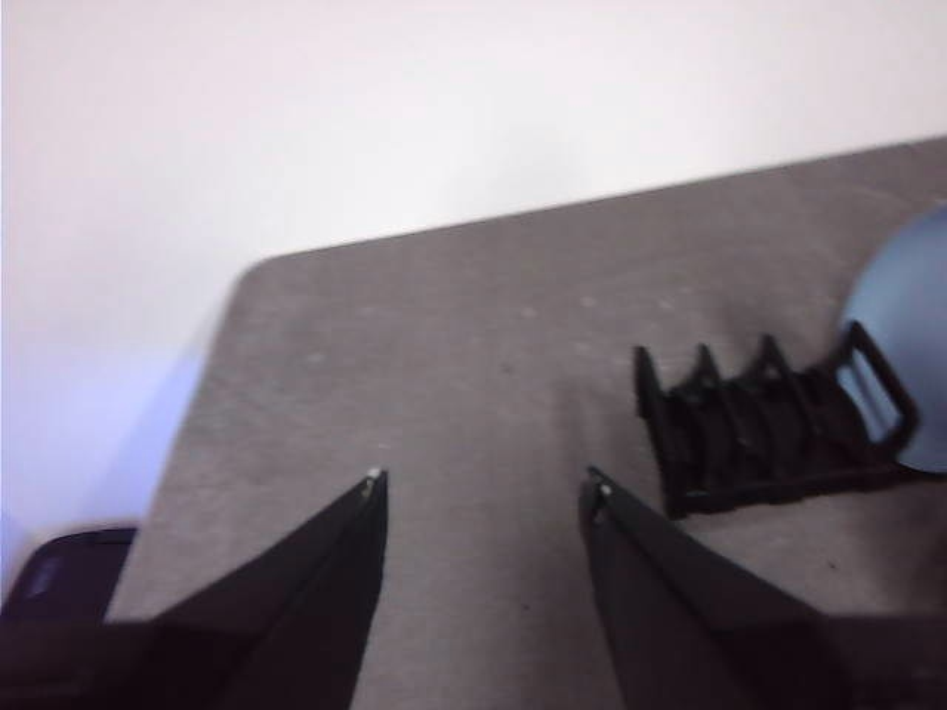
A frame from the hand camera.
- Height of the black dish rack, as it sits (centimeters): 8
